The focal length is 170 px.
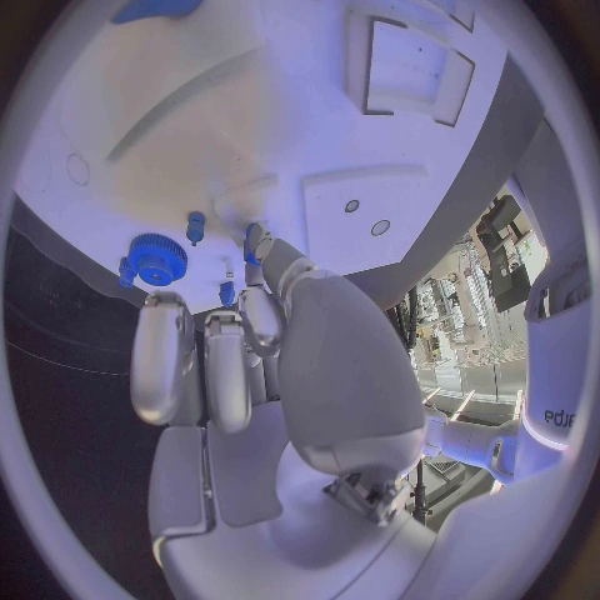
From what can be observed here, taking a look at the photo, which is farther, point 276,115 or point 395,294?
point 395,294

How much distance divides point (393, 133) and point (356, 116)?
31 mm

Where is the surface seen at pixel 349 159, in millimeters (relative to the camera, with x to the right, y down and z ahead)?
(38, -78, 98)

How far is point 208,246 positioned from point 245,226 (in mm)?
47

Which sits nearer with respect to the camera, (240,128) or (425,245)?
(240,128)

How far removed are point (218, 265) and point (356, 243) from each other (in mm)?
158

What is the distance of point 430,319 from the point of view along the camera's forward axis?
232.0 cm

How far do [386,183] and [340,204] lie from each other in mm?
42

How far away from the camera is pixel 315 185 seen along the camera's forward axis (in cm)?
11.1

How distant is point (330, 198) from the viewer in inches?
4.77

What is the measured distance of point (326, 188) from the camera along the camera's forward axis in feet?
0.370

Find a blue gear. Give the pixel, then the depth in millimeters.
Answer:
(154, 261), 117 millimeters

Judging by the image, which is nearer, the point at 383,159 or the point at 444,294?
the point at 383,159

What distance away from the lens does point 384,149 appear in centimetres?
9.1

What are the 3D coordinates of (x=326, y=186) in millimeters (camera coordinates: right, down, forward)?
(24, -66, 112)

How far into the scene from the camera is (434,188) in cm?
11.8

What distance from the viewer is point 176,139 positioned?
0.064 metres

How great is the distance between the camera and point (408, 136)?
0.081m
